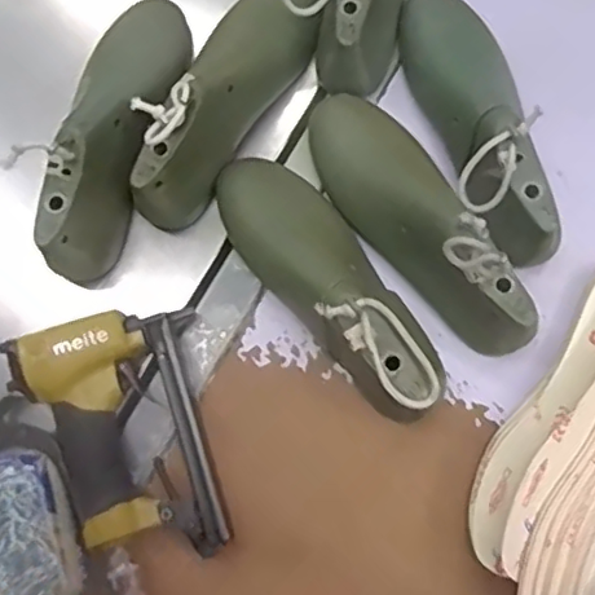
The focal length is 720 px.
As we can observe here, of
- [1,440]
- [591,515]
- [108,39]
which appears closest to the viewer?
[591,515]

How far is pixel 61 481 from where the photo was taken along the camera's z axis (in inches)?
21.91

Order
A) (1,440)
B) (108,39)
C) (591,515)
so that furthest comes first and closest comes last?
1. (108,39)
2. (1,440)
3. (591,515)

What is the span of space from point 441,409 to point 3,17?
542mm

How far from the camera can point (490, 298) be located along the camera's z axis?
508 millimetres

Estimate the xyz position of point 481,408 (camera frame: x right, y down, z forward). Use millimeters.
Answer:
(146, 87, 564)

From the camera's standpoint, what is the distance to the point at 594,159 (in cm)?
61.1

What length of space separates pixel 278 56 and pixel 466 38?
0.551 ft

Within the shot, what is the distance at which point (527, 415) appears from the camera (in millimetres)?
542

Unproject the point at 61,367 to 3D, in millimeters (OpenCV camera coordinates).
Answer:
(-175, 52, 552)

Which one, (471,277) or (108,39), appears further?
(108,39)

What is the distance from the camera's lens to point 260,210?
0.607 m

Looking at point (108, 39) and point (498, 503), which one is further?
point (108, 39)

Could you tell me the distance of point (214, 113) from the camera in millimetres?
569

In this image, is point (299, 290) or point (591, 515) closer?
point (591, 515)

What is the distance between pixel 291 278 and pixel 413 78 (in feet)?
0.705

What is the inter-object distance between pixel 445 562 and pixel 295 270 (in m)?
0.255

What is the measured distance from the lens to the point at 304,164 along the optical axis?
616 mm

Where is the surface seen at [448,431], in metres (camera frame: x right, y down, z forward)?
(0.120, 0.106, 0.567)

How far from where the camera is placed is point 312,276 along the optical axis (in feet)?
1.943

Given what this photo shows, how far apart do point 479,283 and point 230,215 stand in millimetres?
218

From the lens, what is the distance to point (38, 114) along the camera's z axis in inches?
27.33

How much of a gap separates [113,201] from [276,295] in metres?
0.152
